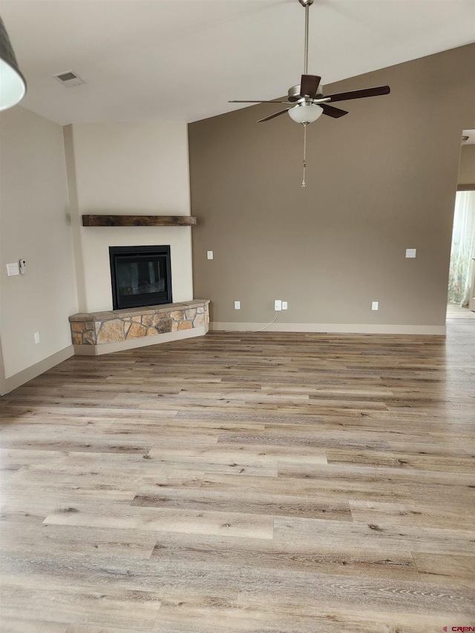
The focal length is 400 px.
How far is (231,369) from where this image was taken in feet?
13.8

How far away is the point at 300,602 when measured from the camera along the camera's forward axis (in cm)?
152

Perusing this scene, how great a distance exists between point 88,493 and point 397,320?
4.66m

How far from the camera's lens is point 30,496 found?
7.13 feet

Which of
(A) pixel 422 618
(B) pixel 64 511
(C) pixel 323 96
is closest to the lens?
(A) pixel 422 618

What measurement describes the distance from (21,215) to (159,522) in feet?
10.5

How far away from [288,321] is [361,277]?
117 cm

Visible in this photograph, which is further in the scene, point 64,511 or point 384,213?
point 384,213

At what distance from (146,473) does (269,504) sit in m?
0.76

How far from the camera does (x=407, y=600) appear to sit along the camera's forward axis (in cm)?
153

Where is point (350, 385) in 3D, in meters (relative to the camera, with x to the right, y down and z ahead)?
(1.05, 0.64, 3.75)

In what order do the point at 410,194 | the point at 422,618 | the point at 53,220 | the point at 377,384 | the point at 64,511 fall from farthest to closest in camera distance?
the point at 410,194
the point at 53,220
the point at 377,384
the point at 64,511
the point at 422,618

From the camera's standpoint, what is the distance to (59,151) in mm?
4586

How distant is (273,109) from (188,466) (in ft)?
15.5

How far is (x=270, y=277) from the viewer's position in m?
5.69

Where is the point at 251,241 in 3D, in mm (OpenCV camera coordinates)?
(191, -1045, 5633)

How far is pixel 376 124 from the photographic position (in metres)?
5.26

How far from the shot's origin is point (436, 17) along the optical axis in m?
3.99

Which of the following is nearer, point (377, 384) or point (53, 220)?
point (377, 384)

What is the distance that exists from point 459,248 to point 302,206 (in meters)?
3.95

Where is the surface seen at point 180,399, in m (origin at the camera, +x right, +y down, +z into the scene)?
(-0.49, 0.71, 3.46)

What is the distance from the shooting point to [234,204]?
5.58 metres

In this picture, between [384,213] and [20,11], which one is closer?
[20,11]
